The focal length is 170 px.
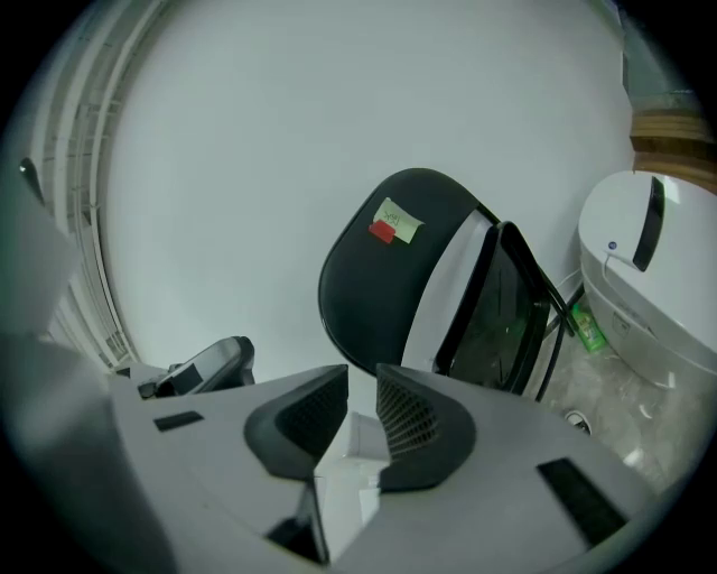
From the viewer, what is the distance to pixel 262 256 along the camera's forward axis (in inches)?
16.79

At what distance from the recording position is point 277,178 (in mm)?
381

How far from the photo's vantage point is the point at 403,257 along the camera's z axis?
0.30 metres

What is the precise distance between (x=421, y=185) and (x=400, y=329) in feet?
0.95

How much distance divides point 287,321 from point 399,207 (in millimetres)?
386

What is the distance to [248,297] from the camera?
1.395 feet

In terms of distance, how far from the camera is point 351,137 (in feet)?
1.11

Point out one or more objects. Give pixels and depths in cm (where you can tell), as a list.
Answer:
- chair (381, 290): 28.8 cm
- green bottle (585, 325)

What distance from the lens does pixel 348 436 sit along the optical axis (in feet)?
1.08

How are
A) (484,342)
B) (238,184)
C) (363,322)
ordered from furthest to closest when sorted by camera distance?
(238,184), (484,342), (363,322)

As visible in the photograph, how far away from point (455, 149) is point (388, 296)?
1.349 feet

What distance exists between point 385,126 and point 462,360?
55.9cm

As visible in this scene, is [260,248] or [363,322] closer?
[363,322]

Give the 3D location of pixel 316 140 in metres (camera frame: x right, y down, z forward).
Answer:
(-0.109, -0.353, 0.342)

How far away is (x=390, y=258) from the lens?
29.6cm

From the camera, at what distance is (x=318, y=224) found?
1.374 feet

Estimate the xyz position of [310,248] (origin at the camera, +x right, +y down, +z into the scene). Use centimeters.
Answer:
(-12.9, -8.8, 42.7)
